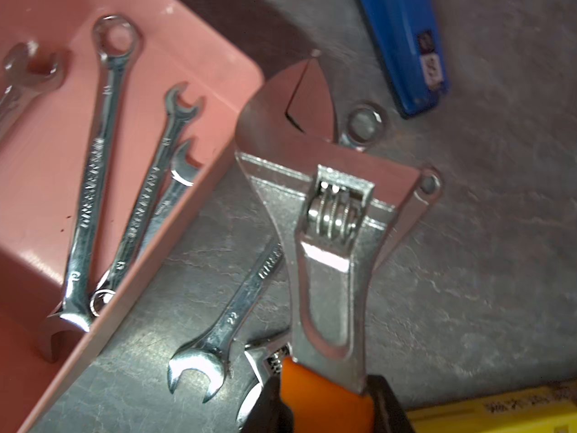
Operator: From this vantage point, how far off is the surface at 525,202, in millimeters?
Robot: 260 mm
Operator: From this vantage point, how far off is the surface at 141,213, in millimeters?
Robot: 239 mm
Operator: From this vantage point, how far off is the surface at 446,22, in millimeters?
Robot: 255 mm
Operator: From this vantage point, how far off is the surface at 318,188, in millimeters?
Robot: 82 mm
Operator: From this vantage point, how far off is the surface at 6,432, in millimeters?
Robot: 177 mm
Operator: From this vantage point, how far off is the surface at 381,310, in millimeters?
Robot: 257 mm
